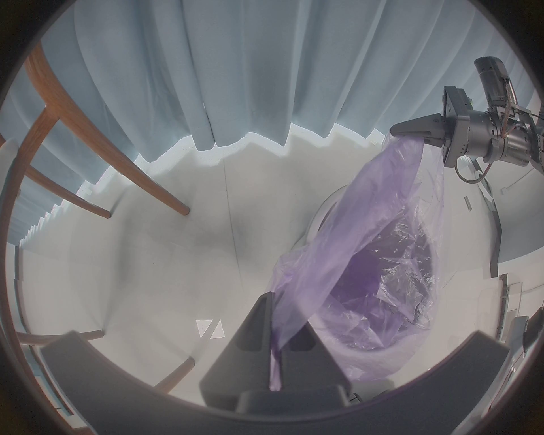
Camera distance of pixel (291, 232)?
about 39.7 cm
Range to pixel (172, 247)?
about 35.3 cm
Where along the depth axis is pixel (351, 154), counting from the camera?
about 50.9 cm
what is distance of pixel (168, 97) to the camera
about 28.3 cm
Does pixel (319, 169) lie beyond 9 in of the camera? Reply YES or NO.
YES
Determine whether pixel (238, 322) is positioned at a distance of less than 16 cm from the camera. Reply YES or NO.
NO
